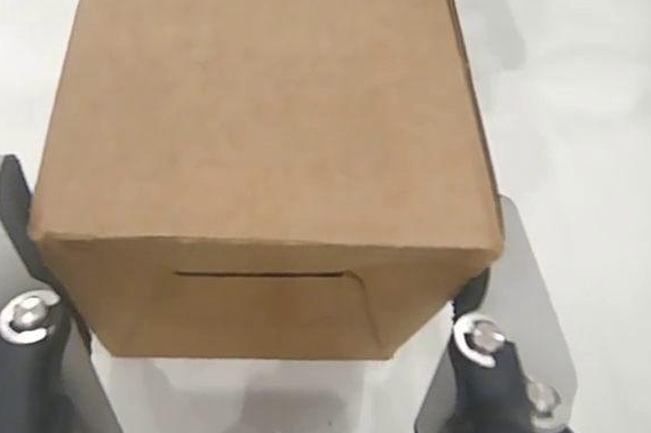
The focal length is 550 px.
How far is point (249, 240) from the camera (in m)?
0.089
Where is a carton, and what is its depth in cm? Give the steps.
Pixel: (254, 98)
Opposite edges: (46, 136), (485, 143)
Apparent span = sqrt((485 - 46)^2 + (143 - 136)^2) = 439 px
Real span: about 7.9 cm
Distance from the camera = focal length * real span / apparent span = 550 * 7.9 / 439 = 9.9 cm
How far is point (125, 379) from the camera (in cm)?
15.2
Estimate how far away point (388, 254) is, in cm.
9.3
